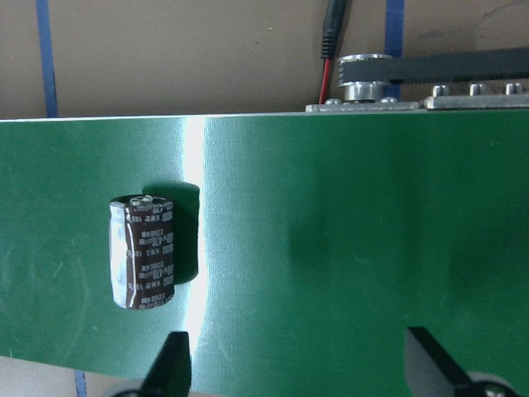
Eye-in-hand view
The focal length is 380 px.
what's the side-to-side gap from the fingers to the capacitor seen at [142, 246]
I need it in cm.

Approximately 7.2 centimeters left.

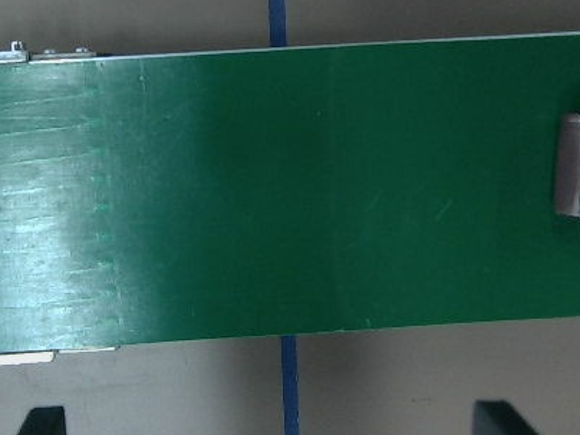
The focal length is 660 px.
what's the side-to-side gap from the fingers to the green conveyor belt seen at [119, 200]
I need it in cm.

Approximately 6.0 centimeters left.

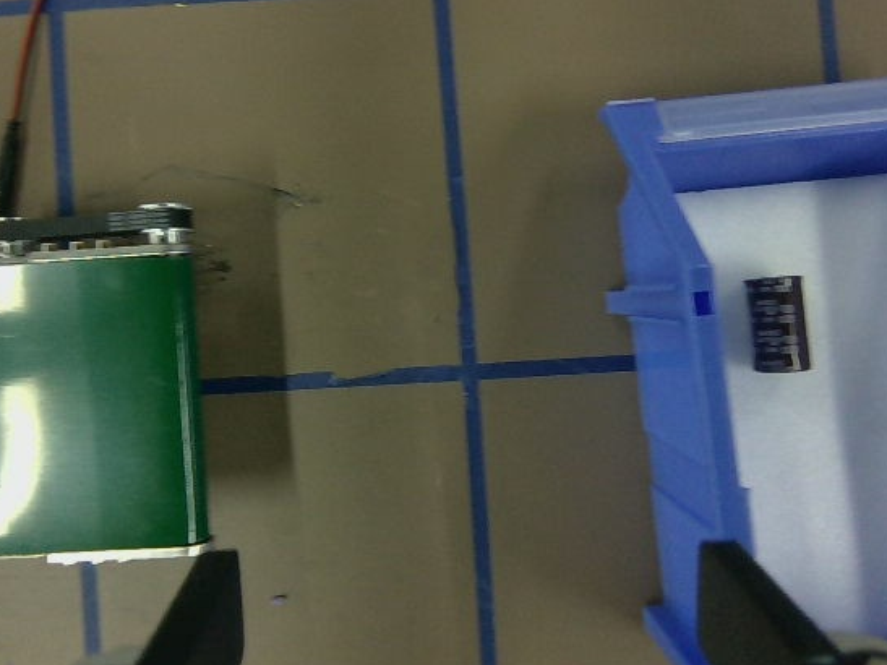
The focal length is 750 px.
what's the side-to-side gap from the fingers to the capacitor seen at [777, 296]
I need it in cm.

Approximately 19.2 centimeters right.

